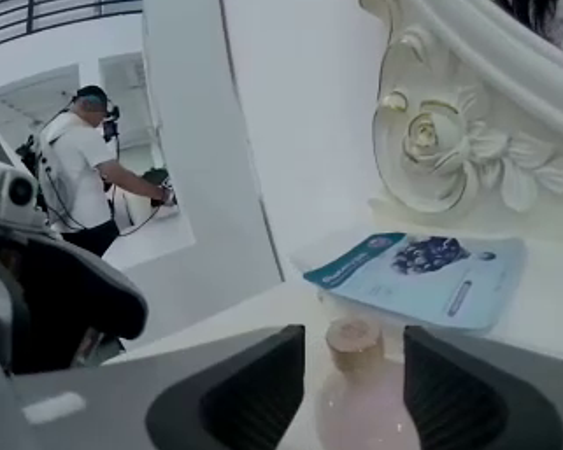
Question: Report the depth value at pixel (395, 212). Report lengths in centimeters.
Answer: 28.2 centimeters, roughly.

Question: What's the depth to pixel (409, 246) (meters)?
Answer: Somewhere near 0.219 meters.

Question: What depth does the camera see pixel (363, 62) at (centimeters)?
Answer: It's 27.3 centimeters away.

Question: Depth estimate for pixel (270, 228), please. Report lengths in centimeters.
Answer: About 94.9 centimeters.

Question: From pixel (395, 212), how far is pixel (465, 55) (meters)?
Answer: My estimate is 0.182 meters.

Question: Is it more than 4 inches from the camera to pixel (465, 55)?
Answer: Yes

